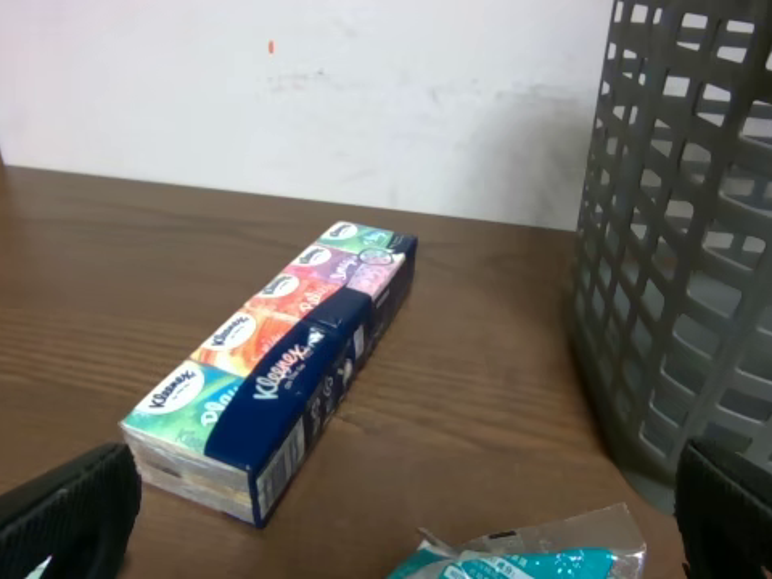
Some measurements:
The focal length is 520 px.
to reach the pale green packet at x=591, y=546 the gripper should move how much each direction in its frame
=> Right 7.3 centimetres; down 8.8 centimetres; forward 5.3 centimetres
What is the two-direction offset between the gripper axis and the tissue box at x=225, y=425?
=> Left 7.6 centimetres; down 9.7 centimetres
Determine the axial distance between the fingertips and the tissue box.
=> 12.7 centimetres
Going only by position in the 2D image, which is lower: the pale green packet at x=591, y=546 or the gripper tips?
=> The pale green packet at x=591, y=546
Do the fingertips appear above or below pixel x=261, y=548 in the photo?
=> Above
